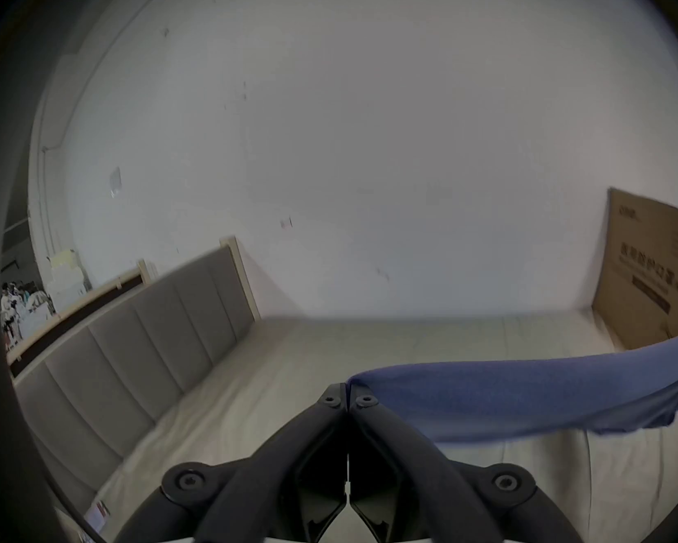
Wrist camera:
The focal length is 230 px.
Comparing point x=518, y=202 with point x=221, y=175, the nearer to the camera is point x=518, y=202.
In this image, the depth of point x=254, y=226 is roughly 0.864 m.
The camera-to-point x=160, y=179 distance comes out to 0.919 m.
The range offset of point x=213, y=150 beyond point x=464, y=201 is 0.168 m.
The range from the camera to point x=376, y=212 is 0.720 m.
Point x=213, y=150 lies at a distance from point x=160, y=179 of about 0.424 m.
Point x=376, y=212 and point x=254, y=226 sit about 0.474 m from each other.
